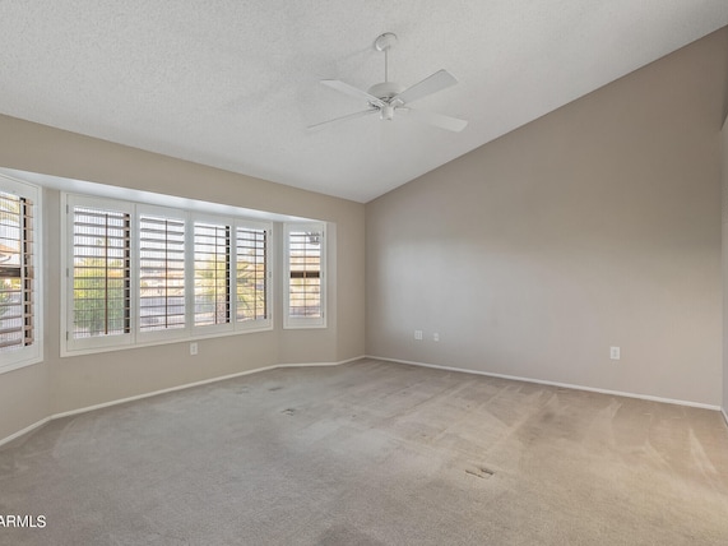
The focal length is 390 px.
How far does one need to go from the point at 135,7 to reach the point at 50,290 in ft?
8.90

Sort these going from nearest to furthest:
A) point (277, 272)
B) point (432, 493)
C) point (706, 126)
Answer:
point (432, 493) → point (706, 126) → point (277, 272)

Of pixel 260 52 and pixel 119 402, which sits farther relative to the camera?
pixel 119 402

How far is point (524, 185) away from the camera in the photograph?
16.1 feet

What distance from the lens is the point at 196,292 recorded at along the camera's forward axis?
4757 mm

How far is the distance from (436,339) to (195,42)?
4.47 metres

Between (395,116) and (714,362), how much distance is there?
401 centimetres

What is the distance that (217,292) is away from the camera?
4.98 metres

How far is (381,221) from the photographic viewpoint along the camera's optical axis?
20.4 ft

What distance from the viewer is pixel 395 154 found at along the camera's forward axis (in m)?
4.93

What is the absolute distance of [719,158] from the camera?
3.82 meters

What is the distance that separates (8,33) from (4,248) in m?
1.67

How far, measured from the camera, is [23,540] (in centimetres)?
197

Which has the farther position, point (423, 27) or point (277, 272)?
point (277, 272)

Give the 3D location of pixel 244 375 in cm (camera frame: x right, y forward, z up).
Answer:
(-159, 516, -136)

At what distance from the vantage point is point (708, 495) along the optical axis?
2.35m

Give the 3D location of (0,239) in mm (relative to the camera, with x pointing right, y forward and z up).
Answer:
(-2904, 3122, 271)

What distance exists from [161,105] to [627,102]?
15.4 ft

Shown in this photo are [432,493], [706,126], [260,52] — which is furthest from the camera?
[706,126]

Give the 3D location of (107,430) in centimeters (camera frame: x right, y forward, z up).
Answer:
(-219, 334, -135)

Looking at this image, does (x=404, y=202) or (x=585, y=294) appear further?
(x=404, y=202)

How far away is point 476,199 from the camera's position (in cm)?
530

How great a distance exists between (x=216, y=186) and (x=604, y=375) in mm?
4866
